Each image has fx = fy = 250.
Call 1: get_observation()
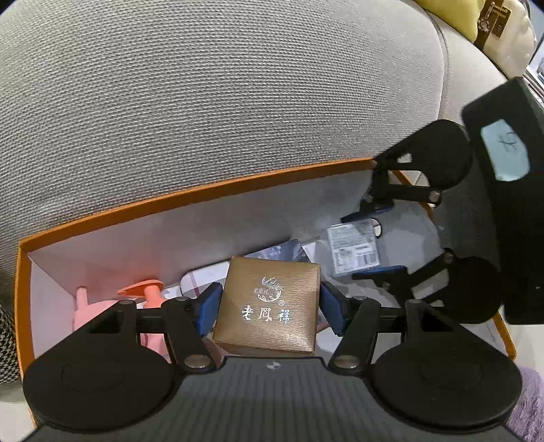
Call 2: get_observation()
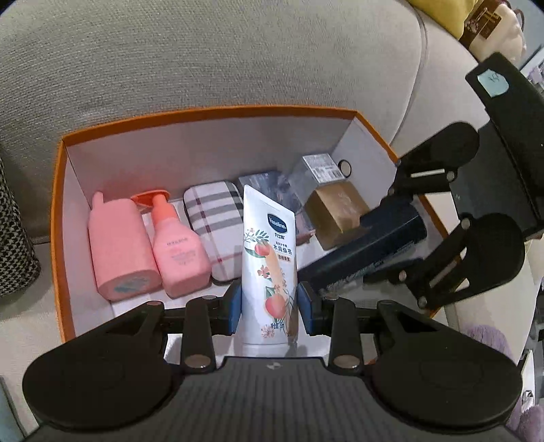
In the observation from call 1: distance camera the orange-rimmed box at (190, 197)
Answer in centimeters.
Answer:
About 16.2 cm
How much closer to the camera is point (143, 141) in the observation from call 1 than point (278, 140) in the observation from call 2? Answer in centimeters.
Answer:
9.9 cm
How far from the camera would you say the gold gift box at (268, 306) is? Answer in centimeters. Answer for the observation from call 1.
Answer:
About 12.8 cm
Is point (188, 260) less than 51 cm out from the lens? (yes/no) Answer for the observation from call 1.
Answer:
Yes
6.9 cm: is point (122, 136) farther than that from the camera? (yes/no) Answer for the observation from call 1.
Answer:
Yes
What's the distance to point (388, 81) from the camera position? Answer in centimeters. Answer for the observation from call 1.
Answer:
About 20.8 cm
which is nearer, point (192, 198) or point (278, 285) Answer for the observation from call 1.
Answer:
Point (278, 285)
